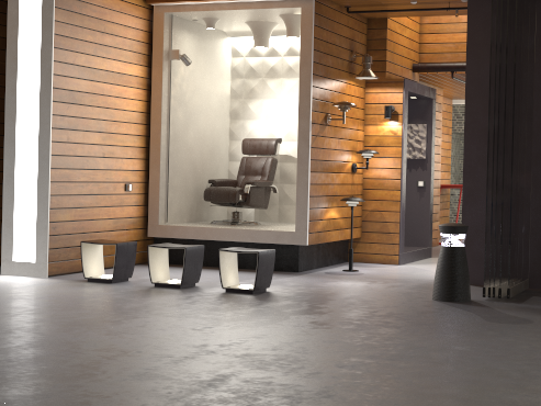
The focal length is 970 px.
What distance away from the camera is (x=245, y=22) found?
1180 cm

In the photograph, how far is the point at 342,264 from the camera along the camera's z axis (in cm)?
1186

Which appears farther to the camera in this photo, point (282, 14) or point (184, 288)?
point (282, 14)

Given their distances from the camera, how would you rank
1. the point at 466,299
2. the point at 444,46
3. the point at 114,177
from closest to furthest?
the point at 466,299
the point at 114,177
the point at 444,46

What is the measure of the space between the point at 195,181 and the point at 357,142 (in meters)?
2.05

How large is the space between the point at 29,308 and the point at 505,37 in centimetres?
475

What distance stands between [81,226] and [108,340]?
4.17m

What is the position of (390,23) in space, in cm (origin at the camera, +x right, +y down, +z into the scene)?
(150, -225, 1205)

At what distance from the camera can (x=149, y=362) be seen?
5.67 meters

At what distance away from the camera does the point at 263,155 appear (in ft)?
40.2

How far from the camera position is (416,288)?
957 centimetres

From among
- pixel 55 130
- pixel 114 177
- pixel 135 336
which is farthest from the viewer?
pixel 114 177

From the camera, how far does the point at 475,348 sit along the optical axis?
624 cm

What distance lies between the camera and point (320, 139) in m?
10.9

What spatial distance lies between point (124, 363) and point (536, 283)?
5.36 metres

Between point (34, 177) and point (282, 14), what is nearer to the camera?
point (34, 177)

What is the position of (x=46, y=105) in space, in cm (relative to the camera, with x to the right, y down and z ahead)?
(-221, -97, 987)

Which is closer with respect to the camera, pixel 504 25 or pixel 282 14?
pixel 504 25

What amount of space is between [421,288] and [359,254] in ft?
8.65

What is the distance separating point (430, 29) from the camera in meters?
13.2

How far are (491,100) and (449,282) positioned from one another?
5.58ft

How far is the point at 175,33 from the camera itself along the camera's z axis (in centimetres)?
1155

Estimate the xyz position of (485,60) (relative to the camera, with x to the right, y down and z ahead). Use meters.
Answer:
(2.22, -1.47, 9.86)
